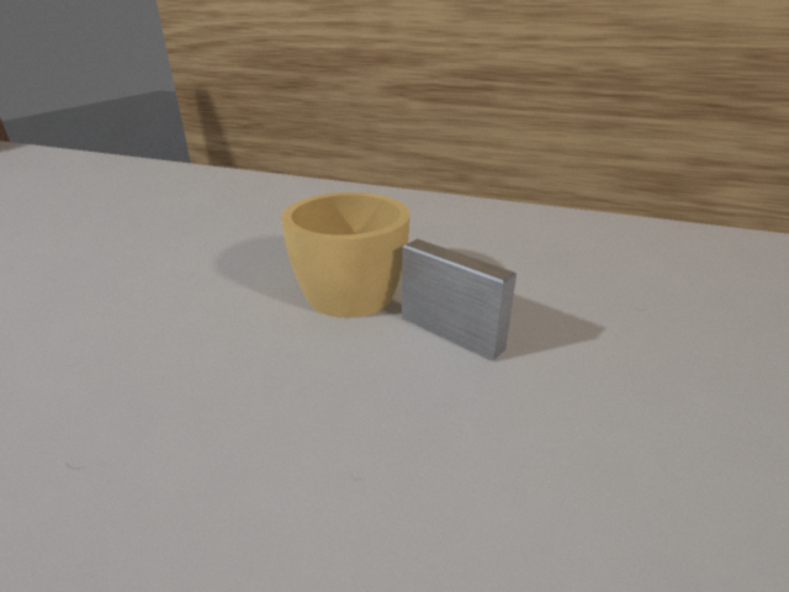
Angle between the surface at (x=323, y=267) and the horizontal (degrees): 84 degrees
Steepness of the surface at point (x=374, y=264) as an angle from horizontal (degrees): 84 degrees
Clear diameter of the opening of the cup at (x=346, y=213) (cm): 5.3 cm
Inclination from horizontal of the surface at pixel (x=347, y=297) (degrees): 76 degrees
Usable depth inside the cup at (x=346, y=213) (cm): 4.1 cm
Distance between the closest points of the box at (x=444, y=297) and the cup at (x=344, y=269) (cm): 0.5 cm
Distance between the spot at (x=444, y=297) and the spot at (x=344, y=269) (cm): 4.7 cm
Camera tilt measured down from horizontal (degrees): 31 degrees
